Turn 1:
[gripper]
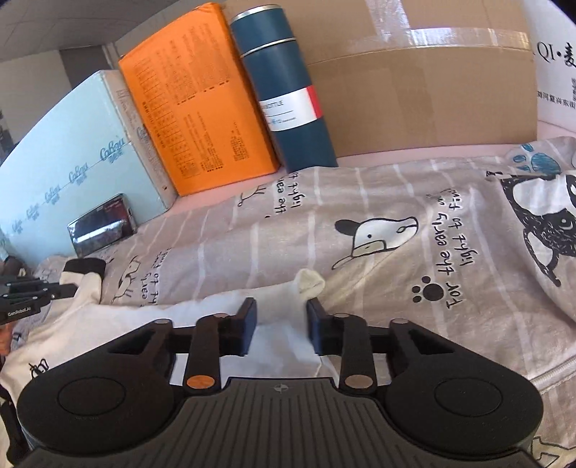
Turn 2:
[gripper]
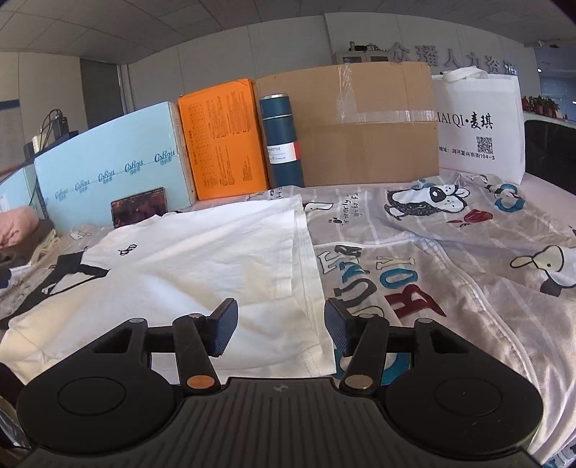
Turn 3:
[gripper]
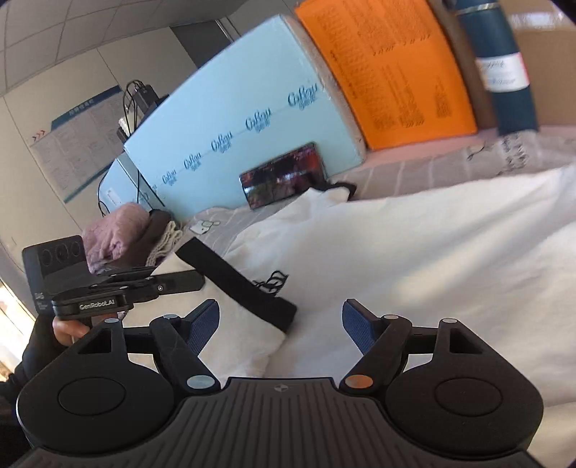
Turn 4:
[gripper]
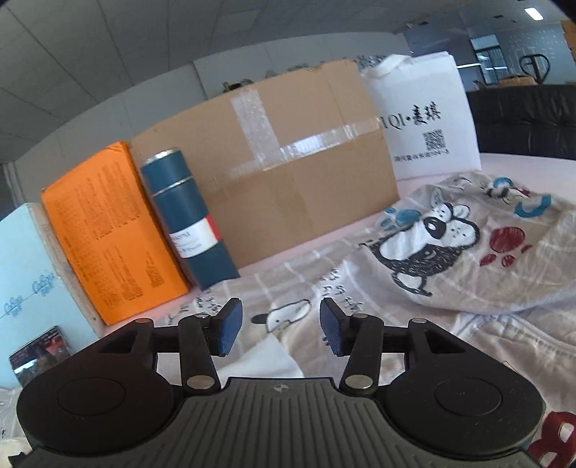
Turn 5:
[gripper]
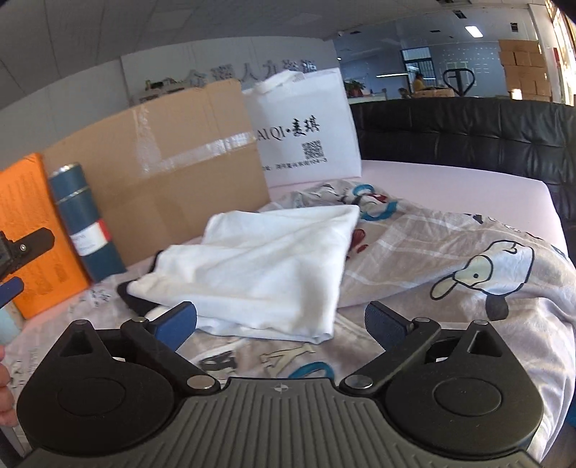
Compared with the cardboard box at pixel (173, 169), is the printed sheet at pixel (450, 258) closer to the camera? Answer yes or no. yes
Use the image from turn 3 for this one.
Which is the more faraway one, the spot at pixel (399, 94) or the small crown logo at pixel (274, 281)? the spot at pixel (399, 94)
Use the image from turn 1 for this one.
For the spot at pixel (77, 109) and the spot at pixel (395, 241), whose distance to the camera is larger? the spot at pixel (77, 109)
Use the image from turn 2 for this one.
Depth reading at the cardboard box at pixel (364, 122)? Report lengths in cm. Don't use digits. fifty-two centimetres
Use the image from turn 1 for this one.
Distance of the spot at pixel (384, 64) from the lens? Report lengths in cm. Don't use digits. twenty-six centimetres
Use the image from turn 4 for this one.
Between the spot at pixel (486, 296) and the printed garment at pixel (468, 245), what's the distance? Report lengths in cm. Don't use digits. nine centimetres
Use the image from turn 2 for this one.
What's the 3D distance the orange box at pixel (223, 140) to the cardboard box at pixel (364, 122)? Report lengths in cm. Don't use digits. thirty-three centimetres
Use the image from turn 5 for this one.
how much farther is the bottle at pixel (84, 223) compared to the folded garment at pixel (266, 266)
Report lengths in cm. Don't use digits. seven centimetres
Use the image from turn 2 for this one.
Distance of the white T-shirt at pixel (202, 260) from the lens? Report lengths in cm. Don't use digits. thirty-three centimetres
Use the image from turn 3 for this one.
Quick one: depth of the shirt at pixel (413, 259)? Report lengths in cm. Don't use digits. eighteen centimetres
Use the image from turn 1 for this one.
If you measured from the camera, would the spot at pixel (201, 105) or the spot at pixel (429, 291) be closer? the spot at pixel (429, 291)
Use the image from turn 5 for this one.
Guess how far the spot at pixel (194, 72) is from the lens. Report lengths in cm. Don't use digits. three hundred forty-five centimetres
